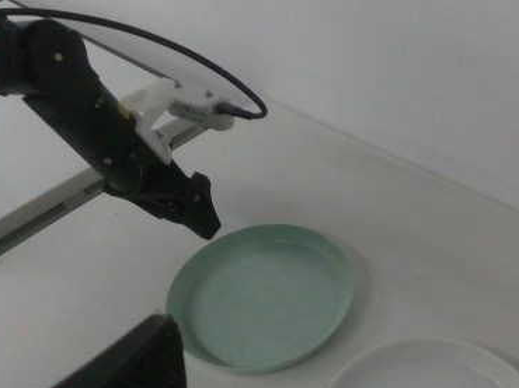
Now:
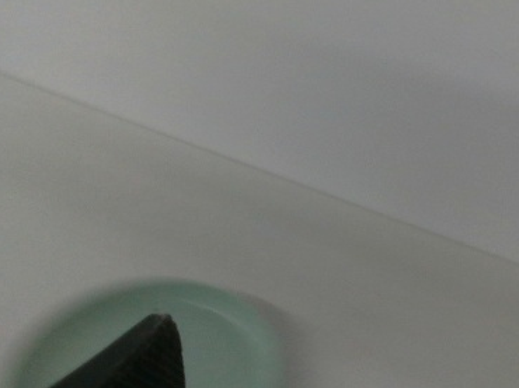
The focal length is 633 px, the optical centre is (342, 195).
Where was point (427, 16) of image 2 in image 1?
out of view
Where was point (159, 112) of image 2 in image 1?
[440, 164]
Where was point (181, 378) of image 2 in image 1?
on the gripper
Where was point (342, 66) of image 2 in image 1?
out of view
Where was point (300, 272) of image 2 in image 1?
out of view
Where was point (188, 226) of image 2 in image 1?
[469, 288]
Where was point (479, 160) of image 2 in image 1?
out of view
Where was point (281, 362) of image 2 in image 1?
out of view
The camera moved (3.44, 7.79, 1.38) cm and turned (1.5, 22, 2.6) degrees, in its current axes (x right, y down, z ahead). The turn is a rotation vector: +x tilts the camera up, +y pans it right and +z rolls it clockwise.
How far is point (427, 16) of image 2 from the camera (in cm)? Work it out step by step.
In image 1: out of view, so can't triangulate
Estimated depth ~ 53.7 cm
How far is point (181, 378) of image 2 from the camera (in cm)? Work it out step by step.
In image 1: it moves with the camera, so can't triangulate
Estimated depth ~ 11.7 cm
